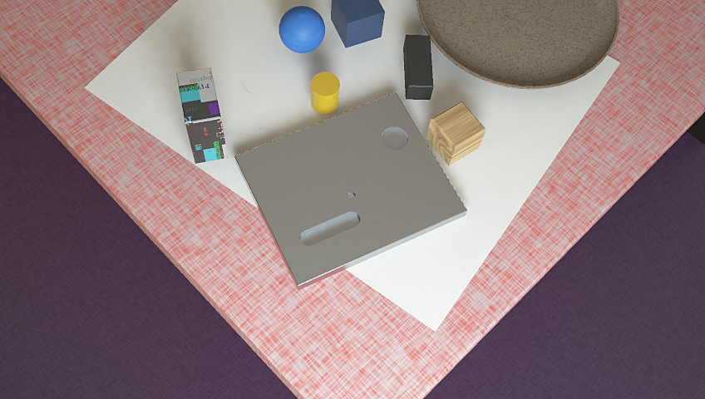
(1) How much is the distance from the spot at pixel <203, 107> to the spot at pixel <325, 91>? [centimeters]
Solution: Approximately 10.7 centimetres
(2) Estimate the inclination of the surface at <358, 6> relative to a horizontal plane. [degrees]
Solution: Approximately 0 degrees
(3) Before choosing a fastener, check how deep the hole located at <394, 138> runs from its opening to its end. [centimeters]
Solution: Approximately 0.3 centimetres
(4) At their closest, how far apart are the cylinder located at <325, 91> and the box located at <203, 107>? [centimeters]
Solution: Approximately 7.7 centimetres
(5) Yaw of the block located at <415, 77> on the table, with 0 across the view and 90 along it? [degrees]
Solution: Approximately 89 degrees
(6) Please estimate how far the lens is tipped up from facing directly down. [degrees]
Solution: Approximately 26 degrees
